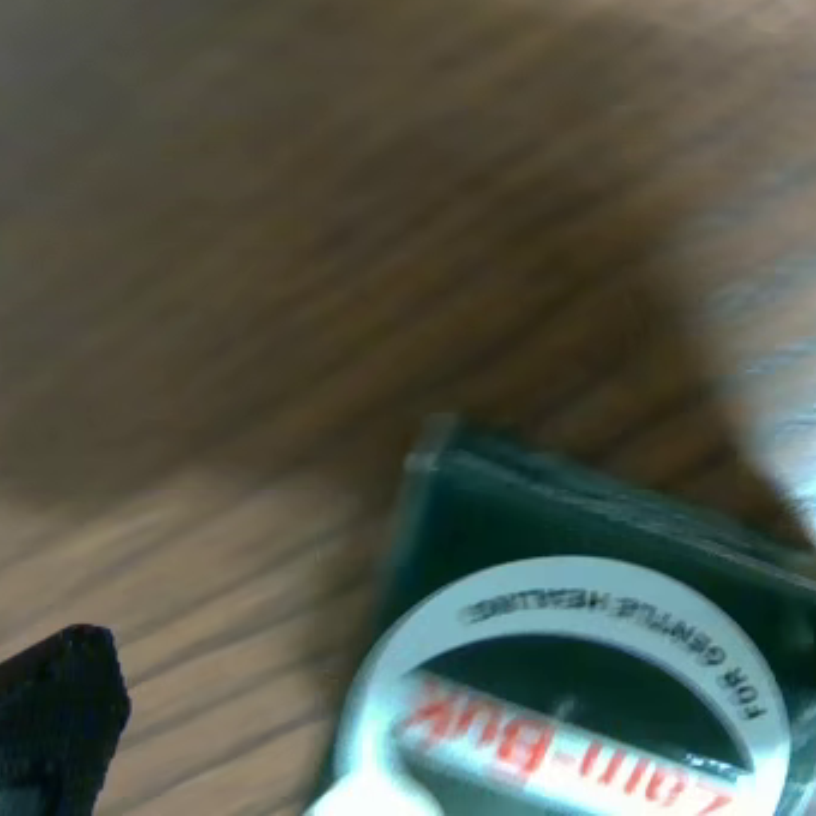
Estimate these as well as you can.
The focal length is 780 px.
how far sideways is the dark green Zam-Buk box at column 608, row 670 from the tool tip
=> 1.8 cm right
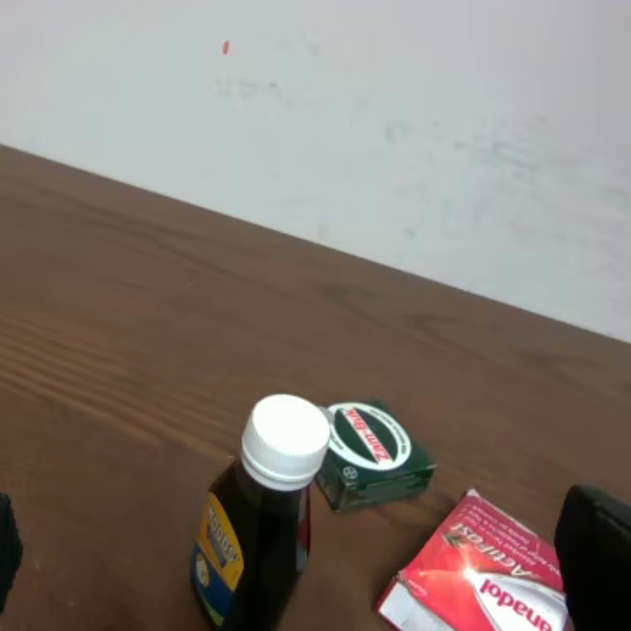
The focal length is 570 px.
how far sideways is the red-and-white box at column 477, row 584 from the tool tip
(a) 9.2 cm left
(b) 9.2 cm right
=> b
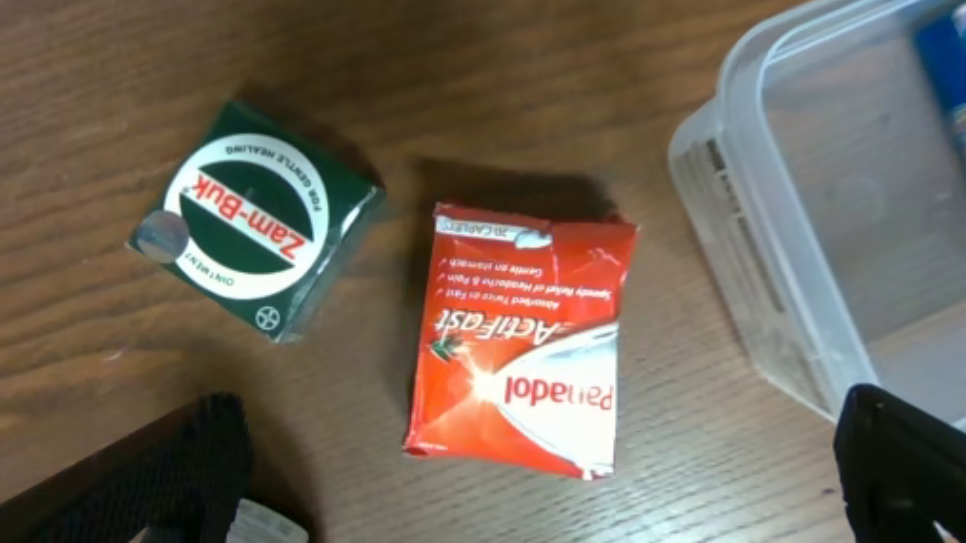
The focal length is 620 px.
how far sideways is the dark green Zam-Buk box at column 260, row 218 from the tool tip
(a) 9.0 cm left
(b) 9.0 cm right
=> a
